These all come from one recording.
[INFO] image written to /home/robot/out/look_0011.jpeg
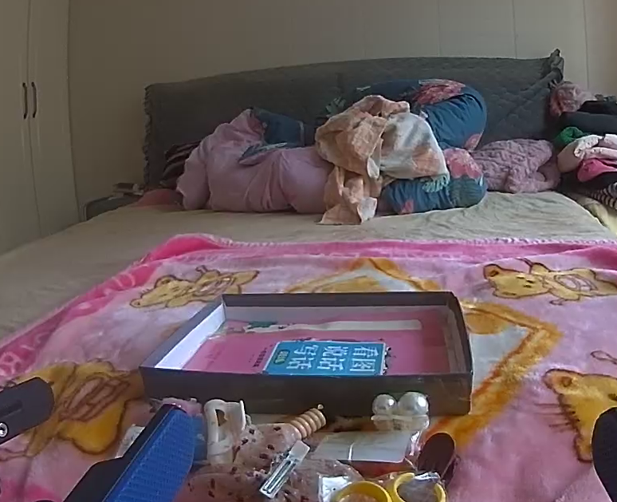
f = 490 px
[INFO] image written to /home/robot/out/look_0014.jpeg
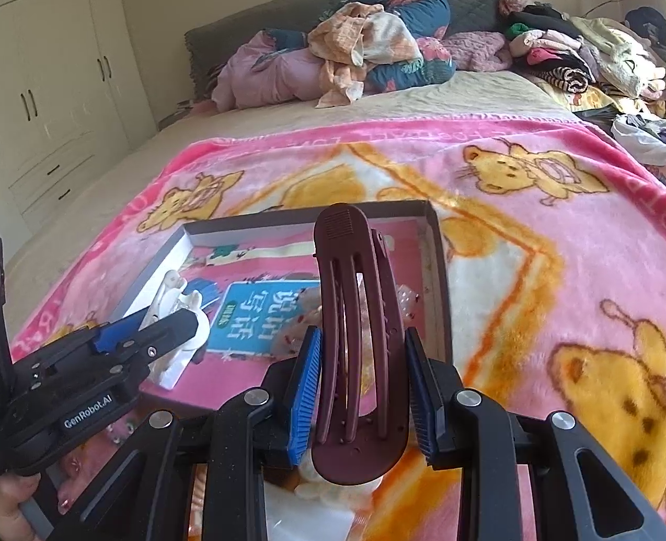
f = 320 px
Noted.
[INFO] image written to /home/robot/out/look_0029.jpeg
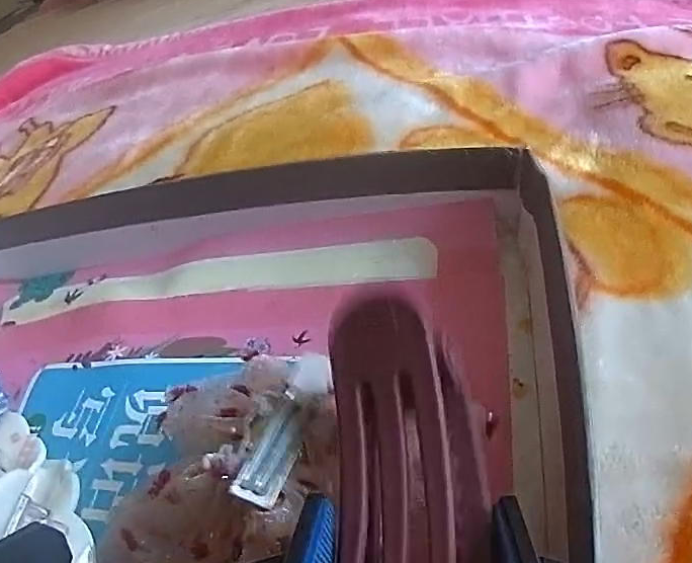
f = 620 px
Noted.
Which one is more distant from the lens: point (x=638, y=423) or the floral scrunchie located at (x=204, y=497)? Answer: Point (x=638, y=423).
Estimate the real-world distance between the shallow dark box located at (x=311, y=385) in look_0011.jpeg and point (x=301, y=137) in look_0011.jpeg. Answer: 6.3 feet.
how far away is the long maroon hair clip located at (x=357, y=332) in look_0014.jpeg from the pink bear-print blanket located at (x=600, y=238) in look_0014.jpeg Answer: 1.0 feet.
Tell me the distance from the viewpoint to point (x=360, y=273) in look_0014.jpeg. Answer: 0.4 feet.
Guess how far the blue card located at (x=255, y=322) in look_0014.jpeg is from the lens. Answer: 0.9 feet.
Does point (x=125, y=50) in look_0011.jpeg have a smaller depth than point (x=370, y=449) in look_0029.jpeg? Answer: Nope.
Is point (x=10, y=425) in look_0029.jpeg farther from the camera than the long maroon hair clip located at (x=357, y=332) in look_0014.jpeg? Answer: Yep.
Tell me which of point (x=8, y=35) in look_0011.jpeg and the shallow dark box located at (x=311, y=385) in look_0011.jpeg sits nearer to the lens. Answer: The shallow dark box located at (x=311, y=385) in look_0011.jpeg.
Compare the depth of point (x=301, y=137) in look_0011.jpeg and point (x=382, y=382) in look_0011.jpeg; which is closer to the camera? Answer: Point (x=382, y=382) in look_0011.jpeg.
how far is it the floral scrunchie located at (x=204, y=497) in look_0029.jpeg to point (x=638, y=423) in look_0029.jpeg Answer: 0.4 feet.
